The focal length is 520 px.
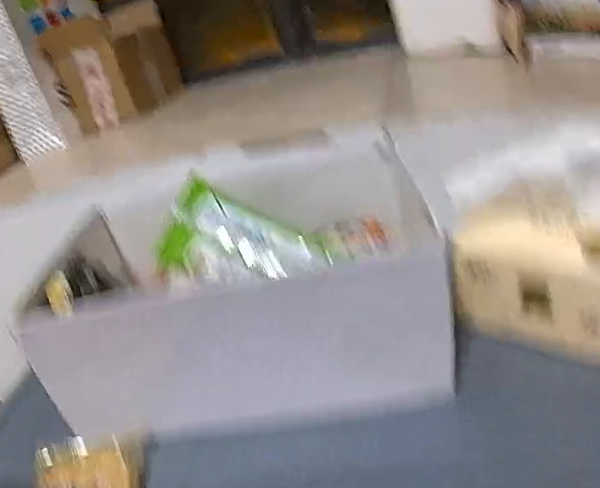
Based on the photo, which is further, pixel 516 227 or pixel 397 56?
pixel 397 56

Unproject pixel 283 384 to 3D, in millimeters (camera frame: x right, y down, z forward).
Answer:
(-10, 89, 327)

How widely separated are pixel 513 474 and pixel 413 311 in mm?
113

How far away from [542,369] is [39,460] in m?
0.371

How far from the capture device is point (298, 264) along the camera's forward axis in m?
0.291

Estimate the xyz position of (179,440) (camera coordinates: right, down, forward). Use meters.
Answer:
(-0.084, 0.139, 0.344)

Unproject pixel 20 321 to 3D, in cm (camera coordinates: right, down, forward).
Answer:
(-18.8, 4.7, 31.6)

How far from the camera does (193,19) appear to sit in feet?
3.282

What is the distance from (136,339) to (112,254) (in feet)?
0.668

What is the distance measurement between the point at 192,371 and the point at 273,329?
6.3 cm

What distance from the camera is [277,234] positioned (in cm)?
39.3

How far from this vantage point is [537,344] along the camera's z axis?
0.359m

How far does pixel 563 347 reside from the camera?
0.344 metres

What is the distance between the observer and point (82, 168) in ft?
2.080

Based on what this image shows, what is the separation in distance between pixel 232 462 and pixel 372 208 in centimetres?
26.6

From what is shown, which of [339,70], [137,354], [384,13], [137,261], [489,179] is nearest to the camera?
[137,354]

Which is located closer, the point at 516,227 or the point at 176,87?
the point at 516,227

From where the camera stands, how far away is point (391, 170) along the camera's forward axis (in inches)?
18.15

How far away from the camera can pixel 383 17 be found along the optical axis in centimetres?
93.7

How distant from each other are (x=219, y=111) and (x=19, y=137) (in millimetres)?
413

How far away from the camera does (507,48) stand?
716 millimetres

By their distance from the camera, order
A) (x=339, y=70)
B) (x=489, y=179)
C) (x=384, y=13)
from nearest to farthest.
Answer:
(x=489, y=179) < (x=339, y=70) < (x=384, y=13)

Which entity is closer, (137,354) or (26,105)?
(137,354)
